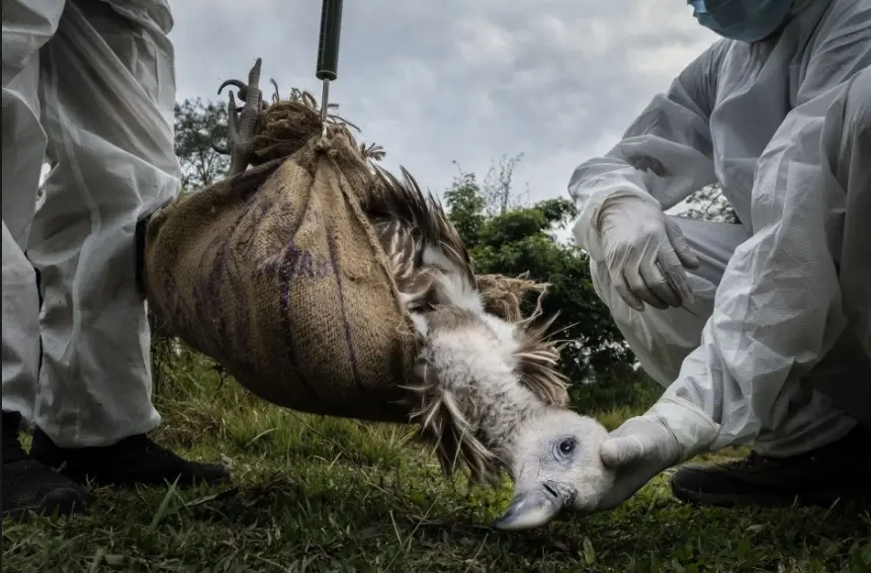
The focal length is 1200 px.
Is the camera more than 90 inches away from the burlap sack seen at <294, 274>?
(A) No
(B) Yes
A
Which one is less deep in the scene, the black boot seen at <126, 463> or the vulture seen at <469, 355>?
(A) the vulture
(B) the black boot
A
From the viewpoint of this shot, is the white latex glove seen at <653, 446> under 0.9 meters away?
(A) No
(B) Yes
A
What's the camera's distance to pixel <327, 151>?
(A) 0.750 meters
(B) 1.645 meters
B
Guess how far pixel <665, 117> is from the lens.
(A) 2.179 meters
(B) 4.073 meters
A
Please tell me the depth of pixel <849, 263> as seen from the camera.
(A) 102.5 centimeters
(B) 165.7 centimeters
B
